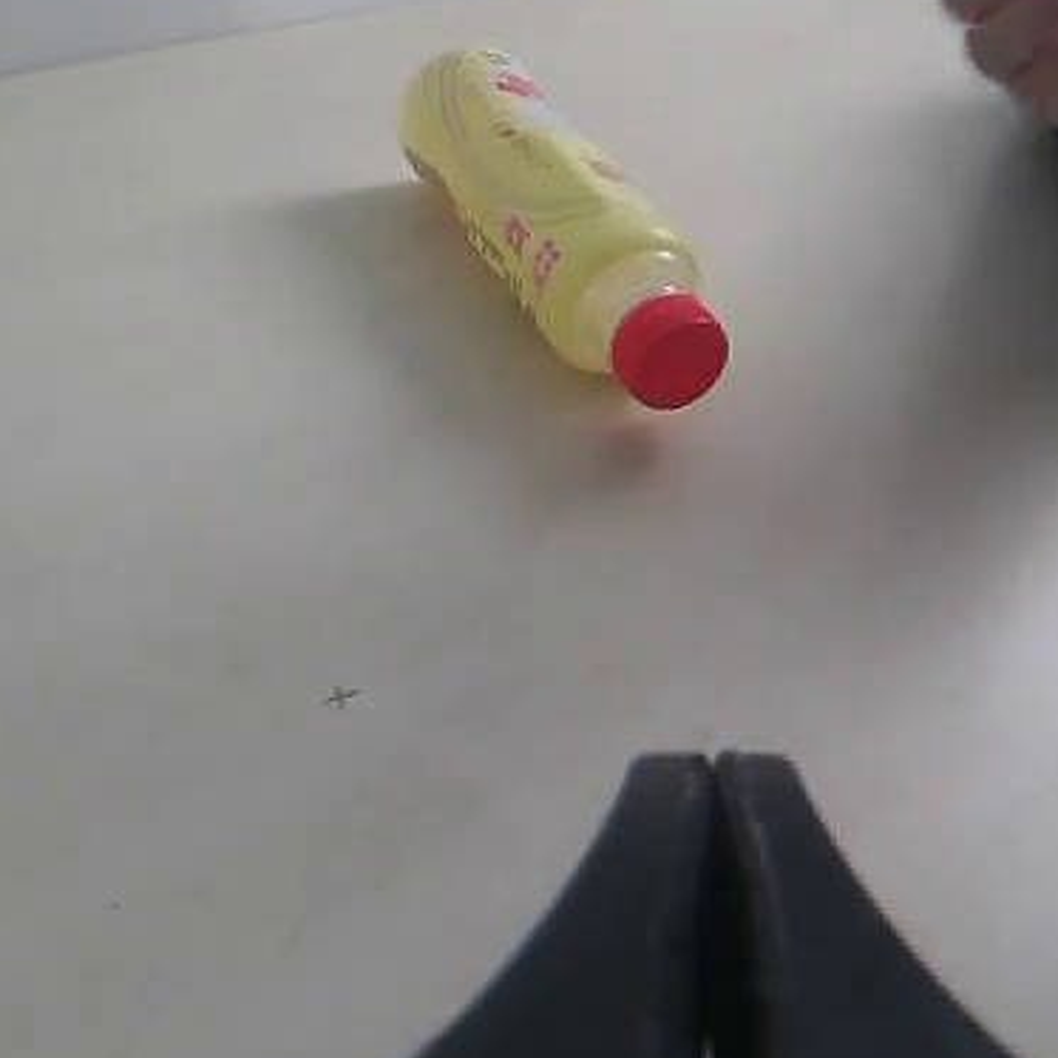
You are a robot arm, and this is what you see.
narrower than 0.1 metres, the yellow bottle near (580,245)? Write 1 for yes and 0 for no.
1
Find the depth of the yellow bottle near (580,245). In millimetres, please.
Roughly 501 millimetres from the viewpoint.
